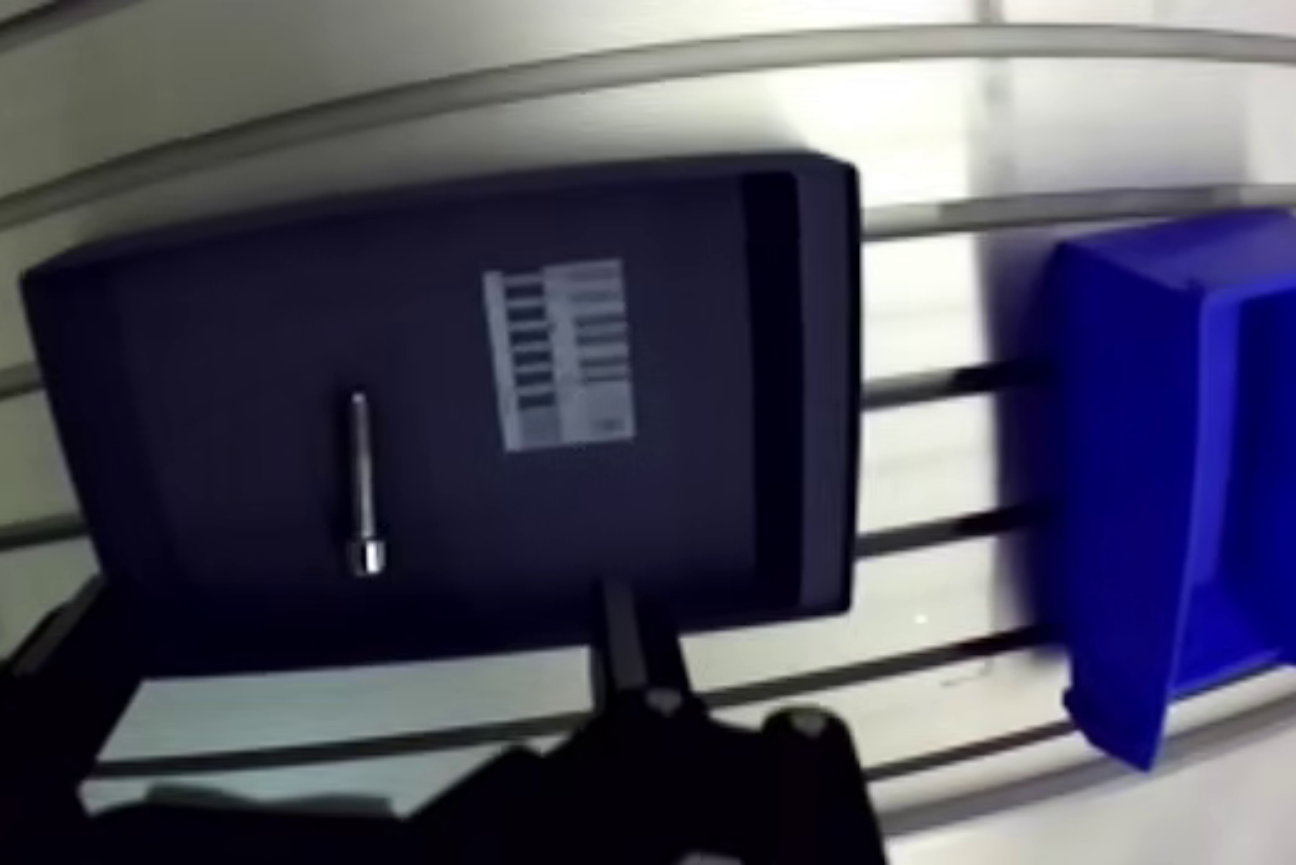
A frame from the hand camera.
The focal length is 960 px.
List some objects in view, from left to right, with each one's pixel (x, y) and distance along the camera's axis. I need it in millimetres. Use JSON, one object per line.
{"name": "black plastic tray", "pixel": [287, 437], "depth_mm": 260}
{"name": "metal bolt", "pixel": [367, 552], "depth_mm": 260}

